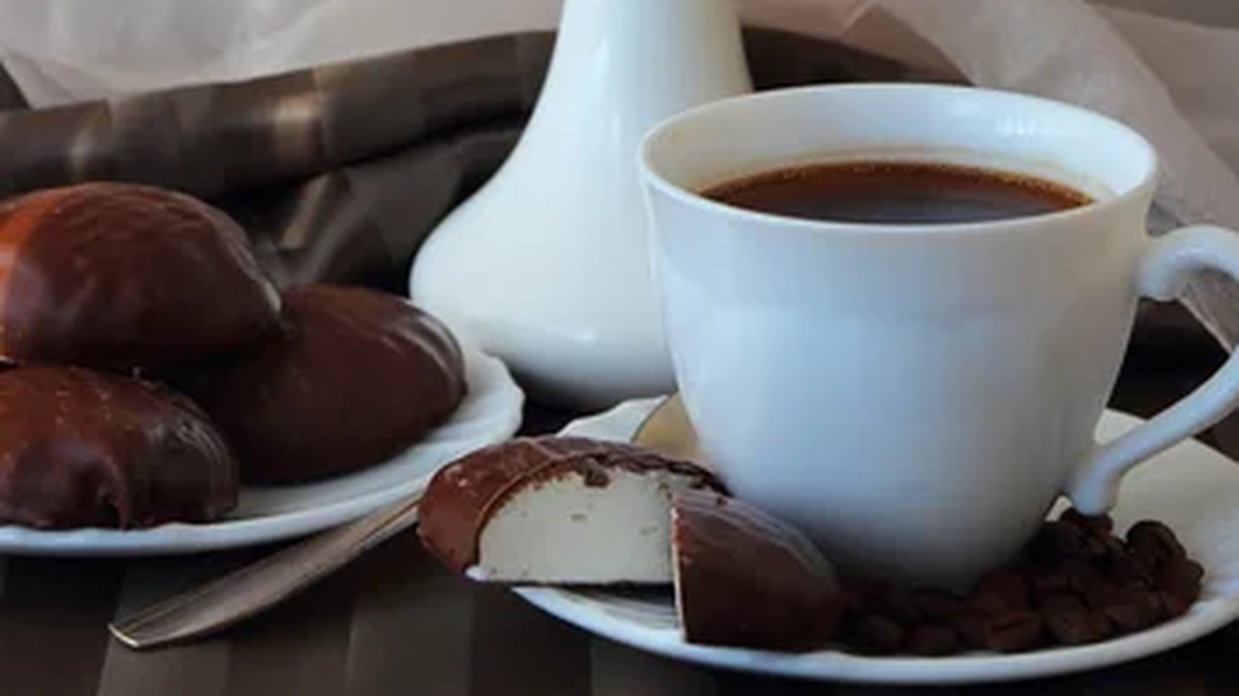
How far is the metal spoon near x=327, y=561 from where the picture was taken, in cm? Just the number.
74.6

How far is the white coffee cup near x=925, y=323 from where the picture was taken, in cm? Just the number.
71.9

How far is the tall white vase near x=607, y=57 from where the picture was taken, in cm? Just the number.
87.1

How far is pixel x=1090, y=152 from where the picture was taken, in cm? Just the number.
77.1

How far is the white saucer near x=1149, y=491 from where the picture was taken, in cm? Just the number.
78.0

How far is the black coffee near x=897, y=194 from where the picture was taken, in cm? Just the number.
78.0

